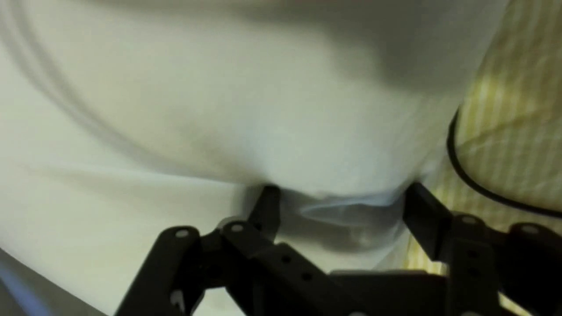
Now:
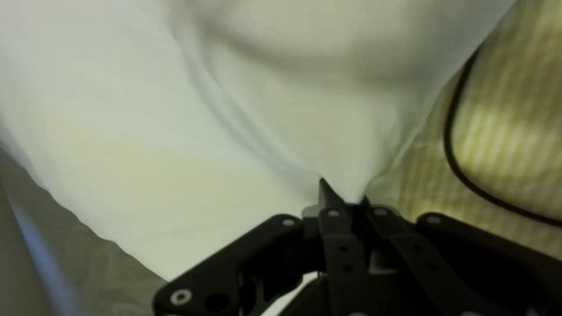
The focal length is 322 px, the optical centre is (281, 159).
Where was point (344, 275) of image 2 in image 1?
on the gripper
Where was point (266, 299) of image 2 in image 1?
on the gripper
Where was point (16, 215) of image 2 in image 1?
out of view
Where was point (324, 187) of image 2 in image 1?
on the gripper
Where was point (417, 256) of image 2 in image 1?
on the gripper
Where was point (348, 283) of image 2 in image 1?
on the gripper
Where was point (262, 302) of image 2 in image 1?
on the gripper
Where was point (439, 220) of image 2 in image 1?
on the gripper
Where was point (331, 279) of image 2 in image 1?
on the gripper
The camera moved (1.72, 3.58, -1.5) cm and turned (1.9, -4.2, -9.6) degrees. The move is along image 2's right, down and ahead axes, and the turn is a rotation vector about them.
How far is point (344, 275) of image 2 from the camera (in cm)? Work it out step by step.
In image 1: it moves with the camera, so can't triangulate
Estimated depth ≈ 8.5 cm
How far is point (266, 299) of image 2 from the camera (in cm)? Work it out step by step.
In image 1: it moves with the camera, so can't triangulate
Estimated depth ≈ 11.0 cm
